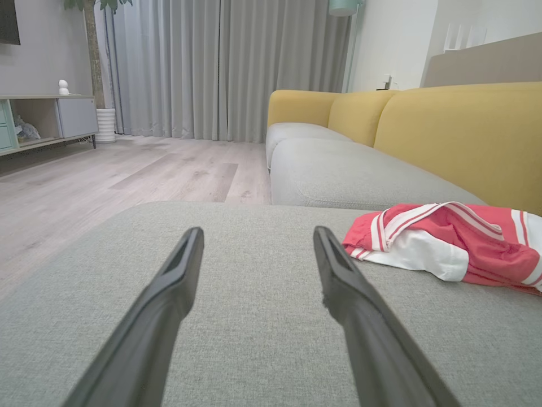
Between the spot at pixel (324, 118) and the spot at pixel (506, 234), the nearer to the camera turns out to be the spot at pixel (506, 234).
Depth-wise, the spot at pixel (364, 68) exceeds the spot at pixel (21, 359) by 2.70 m.
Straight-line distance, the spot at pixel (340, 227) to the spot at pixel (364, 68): 2.97 m.
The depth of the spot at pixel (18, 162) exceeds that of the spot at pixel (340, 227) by 1.61 m.
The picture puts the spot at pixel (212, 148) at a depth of 3.11 m.
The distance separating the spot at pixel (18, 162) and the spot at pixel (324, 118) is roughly 2.72 m.
